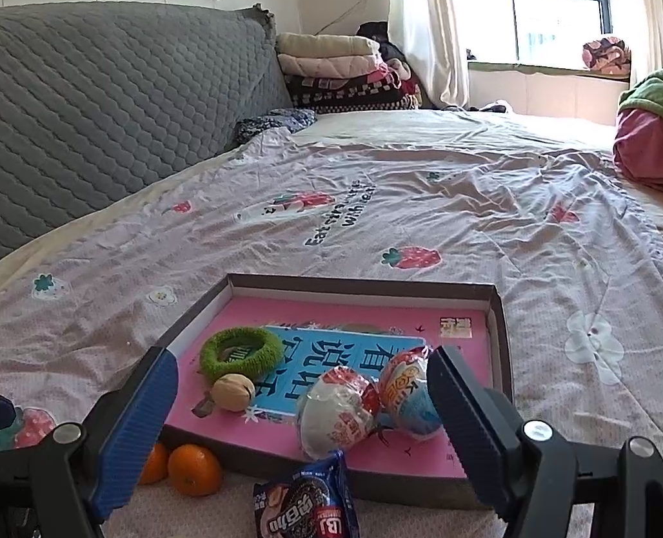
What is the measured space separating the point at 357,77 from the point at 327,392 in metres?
1.87

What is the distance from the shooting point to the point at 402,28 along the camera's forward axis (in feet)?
7.47

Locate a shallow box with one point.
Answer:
(501, 330)

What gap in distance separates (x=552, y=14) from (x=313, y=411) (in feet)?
12.19

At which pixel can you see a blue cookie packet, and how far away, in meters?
(306, 520), 0.178 meters

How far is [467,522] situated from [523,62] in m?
2.99

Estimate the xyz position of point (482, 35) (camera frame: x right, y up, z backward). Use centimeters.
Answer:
(133.1, 195.9, -277.9)

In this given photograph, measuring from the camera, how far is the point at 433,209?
62.8 cm

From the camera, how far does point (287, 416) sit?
29.3cm

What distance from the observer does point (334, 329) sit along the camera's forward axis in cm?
39.0

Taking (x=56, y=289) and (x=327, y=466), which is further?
(x=56, y=289)

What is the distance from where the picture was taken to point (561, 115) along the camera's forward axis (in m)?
2.37

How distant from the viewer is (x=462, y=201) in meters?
0.64

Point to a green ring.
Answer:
(242,353)

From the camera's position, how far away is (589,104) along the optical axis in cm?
224.7

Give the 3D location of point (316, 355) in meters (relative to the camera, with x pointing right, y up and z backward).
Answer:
(-0.013, -0.079, -0.357)

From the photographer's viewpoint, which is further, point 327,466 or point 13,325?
point 13,325

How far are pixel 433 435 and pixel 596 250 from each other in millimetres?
390

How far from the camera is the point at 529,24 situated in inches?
102.53

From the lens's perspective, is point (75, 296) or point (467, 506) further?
point (75, 296)

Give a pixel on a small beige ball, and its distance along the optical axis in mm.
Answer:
(235, 392), 290 mm
